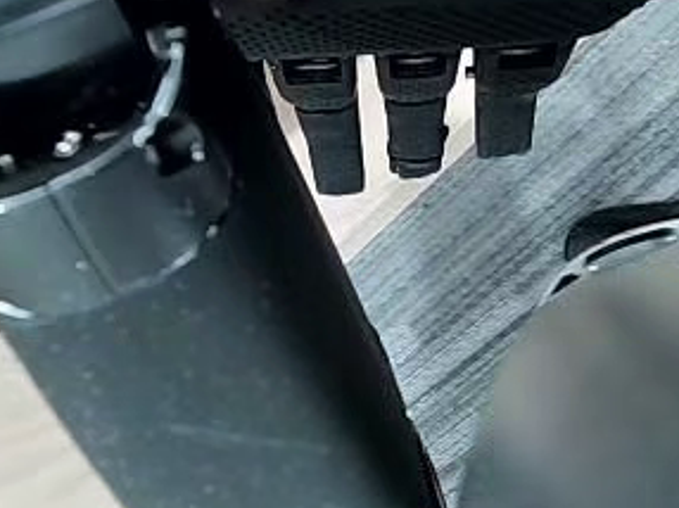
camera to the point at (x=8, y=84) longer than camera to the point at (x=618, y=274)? No
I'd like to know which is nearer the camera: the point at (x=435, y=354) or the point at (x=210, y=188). The point at (x=210, y=188)
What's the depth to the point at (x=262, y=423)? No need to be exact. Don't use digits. Seven centimetres
